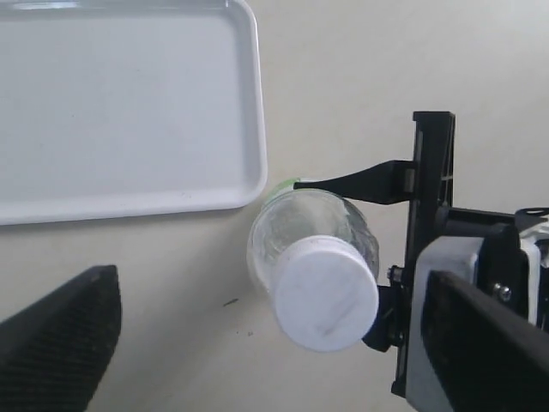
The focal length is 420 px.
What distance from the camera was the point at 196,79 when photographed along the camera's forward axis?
1.264 feet

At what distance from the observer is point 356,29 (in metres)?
0.403

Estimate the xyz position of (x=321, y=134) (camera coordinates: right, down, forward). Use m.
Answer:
(0.045, -0.049, 0.392)

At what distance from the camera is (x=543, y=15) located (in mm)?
420

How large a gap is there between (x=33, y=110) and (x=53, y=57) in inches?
1.97

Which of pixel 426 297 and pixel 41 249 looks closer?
pixel 426 297

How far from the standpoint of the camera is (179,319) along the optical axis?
0.370m

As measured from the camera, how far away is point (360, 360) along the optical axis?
1.251ft

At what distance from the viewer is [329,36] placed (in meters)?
0.400

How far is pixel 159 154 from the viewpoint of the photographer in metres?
0.377

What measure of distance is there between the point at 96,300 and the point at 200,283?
0.909 ft

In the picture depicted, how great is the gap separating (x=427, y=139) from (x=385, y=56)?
0.723 feet

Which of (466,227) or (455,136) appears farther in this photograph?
(455,136)

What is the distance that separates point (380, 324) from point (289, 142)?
8.37 inches

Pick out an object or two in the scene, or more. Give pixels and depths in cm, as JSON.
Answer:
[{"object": "cap", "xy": [326, 293], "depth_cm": 14.7}, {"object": "tray", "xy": [120, 103], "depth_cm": 37.8}]

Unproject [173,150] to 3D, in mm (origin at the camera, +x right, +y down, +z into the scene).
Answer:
(-89, -32, 379)

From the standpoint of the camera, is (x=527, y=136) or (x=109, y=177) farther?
(x=527, y=136)

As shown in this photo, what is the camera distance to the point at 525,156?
40.8 cm
